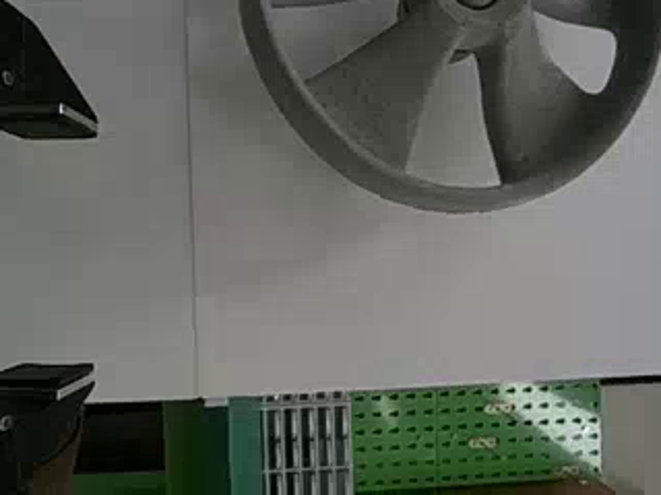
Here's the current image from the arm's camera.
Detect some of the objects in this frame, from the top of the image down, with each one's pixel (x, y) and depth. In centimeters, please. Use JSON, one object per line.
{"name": "green perforated panel", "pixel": [507, 432], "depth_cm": 129.7}
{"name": "gray metal grate", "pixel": [306, 438], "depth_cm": 111.7}

